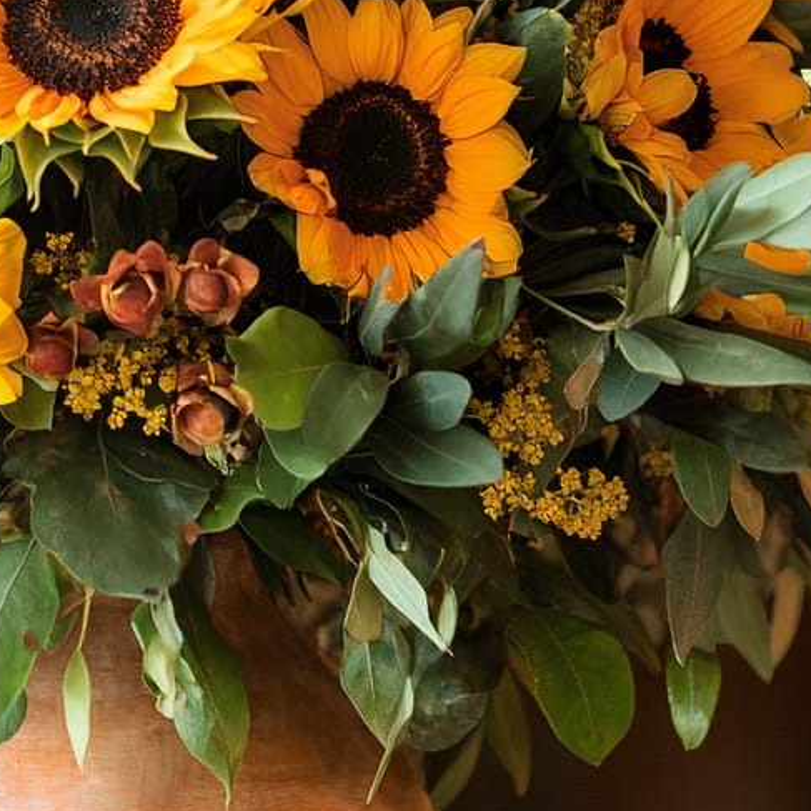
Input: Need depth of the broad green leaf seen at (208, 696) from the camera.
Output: 1.121 m
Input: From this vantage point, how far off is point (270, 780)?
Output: 1.165 m
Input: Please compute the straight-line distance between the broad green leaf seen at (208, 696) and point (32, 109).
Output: 0.203 m
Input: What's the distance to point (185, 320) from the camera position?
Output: 1.110 m
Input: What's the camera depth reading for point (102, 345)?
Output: 1.104 m
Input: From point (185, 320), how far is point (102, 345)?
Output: 0.028 m
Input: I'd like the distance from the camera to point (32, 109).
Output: 1.056 m
